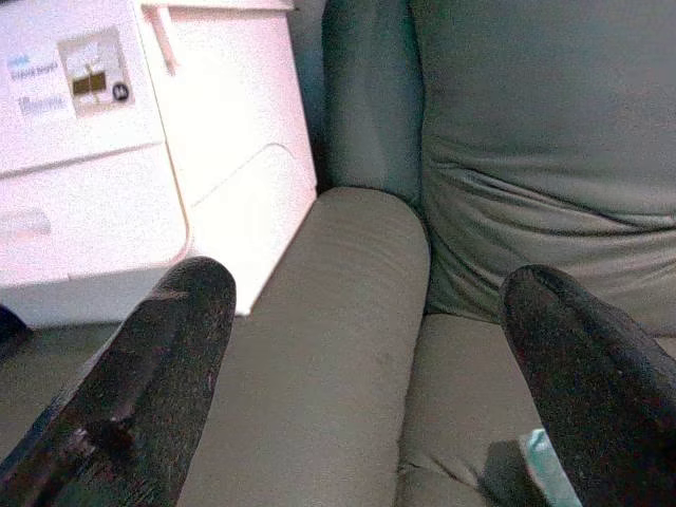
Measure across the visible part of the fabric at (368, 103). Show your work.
Real size ≈ 15.6 cm
Opposite edges: (326, 105), (421, 101)
Apparent size = √((421 - 326)² + (105 - 101)²) = 95 px
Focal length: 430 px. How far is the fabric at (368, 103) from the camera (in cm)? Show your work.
Distance = focal length × real size / apparent size = 430 × 15.6 / 95 = 70.6 cm
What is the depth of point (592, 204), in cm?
53.9
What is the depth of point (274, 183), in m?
0.518
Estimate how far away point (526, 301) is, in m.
0.091
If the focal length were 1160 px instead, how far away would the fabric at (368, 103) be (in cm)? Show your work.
Distance = focal length × real size / apparent size = 1160 × 15.6 / 95 = 190.5 cm
